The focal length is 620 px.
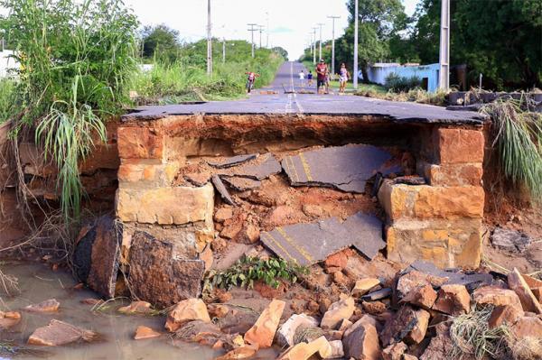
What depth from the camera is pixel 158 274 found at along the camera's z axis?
15.9 ft

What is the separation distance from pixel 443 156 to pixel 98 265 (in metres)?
3.01

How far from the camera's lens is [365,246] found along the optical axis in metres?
5.20

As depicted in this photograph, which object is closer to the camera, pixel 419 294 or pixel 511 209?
pixel 419 294

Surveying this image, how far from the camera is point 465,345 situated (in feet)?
11.9

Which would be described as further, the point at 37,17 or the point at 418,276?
the point at 37,17

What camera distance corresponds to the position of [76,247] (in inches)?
218

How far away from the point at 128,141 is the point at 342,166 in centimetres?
193

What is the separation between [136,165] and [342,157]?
6.11 feet

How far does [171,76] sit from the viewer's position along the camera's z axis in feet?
33.2

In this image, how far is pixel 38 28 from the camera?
575cm

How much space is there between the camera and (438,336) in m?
3.74

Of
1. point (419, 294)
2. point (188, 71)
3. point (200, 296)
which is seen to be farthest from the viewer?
point (188, 71)

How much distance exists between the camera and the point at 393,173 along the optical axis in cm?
558

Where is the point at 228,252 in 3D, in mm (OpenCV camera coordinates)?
(-367, 619, 5277)

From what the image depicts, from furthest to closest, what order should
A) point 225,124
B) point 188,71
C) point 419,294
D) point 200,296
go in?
1. point 188,71
2. point 225,124
3. point 200,296
4. point 419,294

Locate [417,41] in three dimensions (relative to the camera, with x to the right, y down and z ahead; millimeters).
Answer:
(8998, -8472, 37781)

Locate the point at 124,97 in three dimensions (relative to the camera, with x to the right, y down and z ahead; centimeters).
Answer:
(-144, -81, 605)

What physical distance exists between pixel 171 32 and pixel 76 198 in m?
21.0

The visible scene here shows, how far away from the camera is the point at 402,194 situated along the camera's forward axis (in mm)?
5133

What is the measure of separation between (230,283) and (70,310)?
4.14 feet

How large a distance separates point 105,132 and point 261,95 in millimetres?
9439

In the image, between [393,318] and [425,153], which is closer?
[393,318]
